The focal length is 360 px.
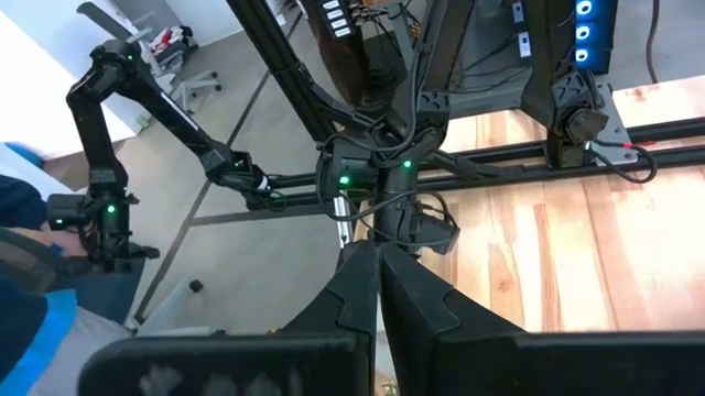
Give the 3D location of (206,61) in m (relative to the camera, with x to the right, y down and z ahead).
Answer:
(-1.692, -1.573, 4.184)

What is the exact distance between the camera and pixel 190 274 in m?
2.023

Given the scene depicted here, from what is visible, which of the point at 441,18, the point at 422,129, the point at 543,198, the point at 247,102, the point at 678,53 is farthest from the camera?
the point at 247,102

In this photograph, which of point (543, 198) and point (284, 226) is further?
point (284, 226)

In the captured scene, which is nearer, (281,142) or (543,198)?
(543,198)

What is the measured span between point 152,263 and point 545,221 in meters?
2.319

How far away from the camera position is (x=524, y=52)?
178.8 centimetres

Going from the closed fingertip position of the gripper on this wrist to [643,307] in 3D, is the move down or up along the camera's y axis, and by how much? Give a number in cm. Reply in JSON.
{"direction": "down", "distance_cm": 11.4}

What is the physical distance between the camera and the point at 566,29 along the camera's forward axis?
41.0cm

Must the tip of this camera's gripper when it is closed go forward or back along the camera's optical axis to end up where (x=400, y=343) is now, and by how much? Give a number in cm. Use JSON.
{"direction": "back", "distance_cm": 2.6}

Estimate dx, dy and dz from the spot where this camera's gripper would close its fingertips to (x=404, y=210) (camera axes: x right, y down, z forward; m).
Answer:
(0.056, 0.001, 0.337)

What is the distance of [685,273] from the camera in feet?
1.389

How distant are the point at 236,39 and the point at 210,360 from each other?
4.816 meters

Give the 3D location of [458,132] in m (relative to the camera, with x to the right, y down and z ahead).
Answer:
(0.213, -0.124, 0.711)

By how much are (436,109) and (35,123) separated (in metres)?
4.556

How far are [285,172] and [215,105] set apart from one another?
4.998 feet

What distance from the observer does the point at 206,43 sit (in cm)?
417.7

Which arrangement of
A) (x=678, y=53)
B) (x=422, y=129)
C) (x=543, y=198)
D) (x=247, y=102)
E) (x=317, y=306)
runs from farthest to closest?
(x=247, y=102) → (x=678, y=53) → (x=543, y=198) → (x=422, y=129) → (x=317, y=306)

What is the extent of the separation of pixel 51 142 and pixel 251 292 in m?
3.454

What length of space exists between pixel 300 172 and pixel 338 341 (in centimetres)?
218.9

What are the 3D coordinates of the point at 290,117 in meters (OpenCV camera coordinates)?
(-0.450, -0.578, 2.660)

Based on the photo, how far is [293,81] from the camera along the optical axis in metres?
0.512

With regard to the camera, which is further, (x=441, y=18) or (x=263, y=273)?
(x=263, y=273)

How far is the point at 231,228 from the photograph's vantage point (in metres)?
2.141

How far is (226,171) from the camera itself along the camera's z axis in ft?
2.323

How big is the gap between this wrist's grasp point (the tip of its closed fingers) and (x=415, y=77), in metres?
0.329

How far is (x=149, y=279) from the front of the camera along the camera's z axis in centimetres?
213.8
